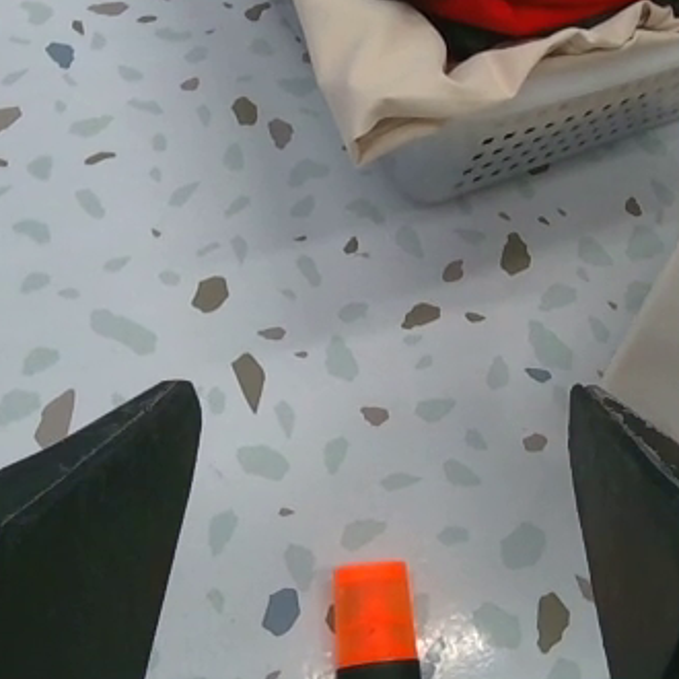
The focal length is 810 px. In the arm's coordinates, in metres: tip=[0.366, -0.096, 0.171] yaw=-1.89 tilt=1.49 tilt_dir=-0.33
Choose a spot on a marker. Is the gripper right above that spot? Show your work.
Marker: at (379, 675)
Going straight down, the gripper lands at: (350, 612)
Error right in the image ≈ 0.010 m
Error up in the image ≈ -0.020 m
Image right, in the arm's axes = (cos(yaw), sin(yaw)) = (cos(-1.89), sin(-1.89)) = (-0.314, -0.949)
Image up, in the arm's axes = (-sin(yaw), cos(yaw)) = (0.949, -0.314)
Move = error right · image right + error up · image up = 0.010 · (-0.314, -0.949) + (-0.020) · (0.949, -0.314) = (-0.022, -0.003) m
New position = tip + move = (0.366, -0.096) + (-0.022, -0.003) = (0.344, -0.099) m
Length of the move = √((-0.022)² + (-0.003)²) = 0.022 m
Lined up (within 0.02 m)? 0.022 ≥ 0.02, so no
